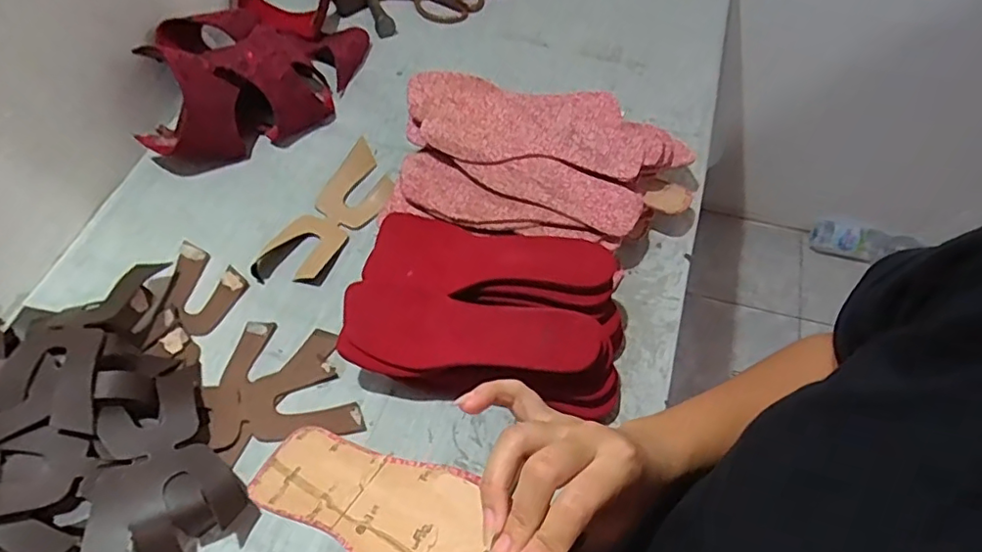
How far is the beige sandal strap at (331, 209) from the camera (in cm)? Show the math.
Endpoints: (371, 148), (258, 278)
Actual size ≈ 19.9 cm
Size in the image = √((371 − 258)² + (278 − 148)²) = 172 px
Focal length ≈ 580 px
Distance from the camera = focal length × actual size ÷ size in the image = 580 × 19.9 ÷ 172 = 67.1 cm
